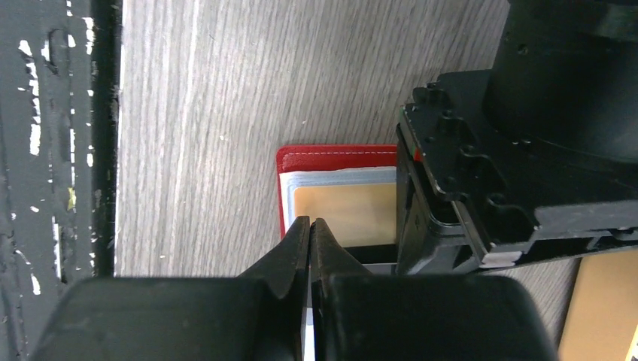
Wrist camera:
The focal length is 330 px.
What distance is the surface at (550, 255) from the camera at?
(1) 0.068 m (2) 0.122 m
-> 2
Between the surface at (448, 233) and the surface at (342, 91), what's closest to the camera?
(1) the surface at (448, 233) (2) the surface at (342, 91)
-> 1
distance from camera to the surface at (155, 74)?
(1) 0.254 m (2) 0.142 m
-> 2
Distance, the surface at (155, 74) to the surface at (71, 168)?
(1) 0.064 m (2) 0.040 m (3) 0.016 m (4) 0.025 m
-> 1
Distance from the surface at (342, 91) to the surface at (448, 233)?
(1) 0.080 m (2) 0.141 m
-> 1
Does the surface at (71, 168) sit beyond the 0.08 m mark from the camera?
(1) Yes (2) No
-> 1
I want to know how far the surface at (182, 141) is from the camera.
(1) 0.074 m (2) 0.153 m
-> 2
